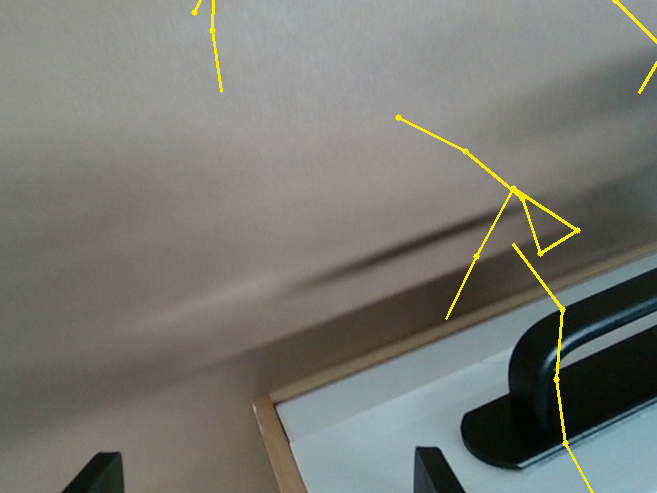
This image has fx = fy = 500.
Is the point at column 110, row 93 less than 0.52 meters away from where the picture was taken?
yes
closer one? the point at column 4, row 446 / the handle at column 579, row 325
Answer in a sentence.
Between the point at column 4, row 446 and the handle at column 579, row 325, the lens is nearest to the handle at column 579, row 325.
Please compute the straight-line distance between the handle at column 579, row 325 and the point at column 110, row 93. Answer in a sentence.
A straight line from the handle at column 579, row 325 to the point at column 110, row 93 would be 0.237 meters long.
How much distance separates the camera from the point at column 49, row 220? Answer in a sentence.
The point at column 49, row 220 sits 0.238 meters from the camera.
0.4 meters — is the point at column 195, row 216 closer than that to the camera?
yes
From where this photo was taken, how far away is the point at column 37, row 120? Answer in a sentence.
Along the camera's viewing axis, the point at column 37, row 120 is 0.225 meters out.
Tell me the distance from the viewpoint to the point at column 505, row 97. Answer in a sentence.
Looking through the camera, the point at column 505, row 97 is about 0.306 meters away.
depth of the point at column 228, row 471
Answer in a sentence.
The depth of the point at column 228, row 471 is 0.316 meters.
